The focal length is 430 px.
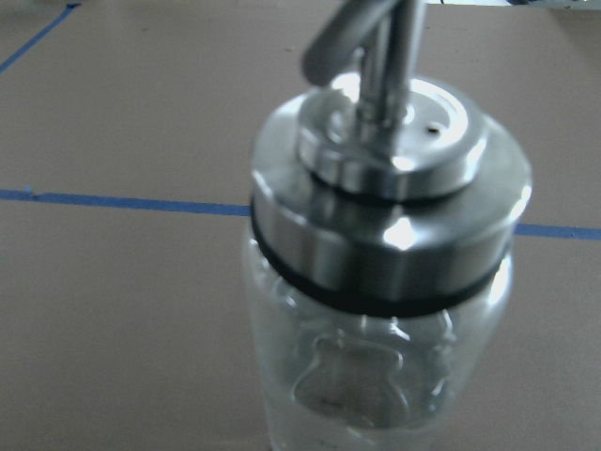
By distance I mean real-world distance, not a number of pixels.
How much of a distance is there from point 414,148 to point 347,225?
0.056 ft

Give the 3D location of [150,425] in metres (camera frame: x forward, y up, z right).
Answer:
(0.205, -0.095, -0.071)

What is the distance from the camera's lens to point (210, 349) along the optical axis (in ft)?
0.76

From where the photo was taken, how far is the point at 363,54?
0.08 m

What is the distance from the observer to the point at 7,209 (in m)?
0.30

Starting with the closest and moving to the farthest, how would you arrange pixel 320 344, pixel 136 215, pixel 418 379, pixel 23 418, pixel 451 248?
pixel 451 248
pixel 320 344
pixel 418 379
pixel 23 418
pixel 136 215

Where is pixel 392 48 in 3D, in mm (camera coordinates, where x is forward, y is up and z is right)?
(71, 29, 15)

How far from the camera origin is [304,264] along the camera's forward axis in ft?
0.25

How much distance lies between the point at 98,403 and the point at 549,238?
28.5cm

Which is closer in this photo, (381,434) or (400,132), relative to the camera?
(400,132)

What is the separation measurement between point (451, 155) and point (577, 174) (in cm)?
32.3

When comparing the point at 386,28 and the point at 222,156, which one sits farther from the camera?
the point at 222,156

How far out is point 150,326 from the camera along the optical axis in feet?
0.79

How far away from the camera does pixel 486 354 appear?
230mm

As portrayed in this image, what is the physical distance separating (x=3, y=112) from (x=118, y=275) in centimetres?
24.3

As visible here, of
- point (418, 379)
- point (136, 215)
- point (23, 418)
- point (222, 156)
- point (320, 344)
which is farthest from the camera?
point (222, 156)

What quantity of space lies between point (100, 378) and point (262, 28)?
43.5 centimetres

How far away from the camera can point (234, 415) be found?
208mm

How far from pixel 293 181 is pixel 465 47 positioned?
1.588 ft

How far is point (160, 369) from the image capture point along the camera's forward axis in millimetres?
224

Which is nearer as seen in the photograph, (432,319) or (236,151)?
(432,319)

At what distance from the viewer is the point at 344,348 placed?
97 millimetres

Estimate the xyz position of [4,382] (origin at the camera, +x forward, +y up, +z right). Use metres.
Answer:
(0.219, -0.080, -0.151)
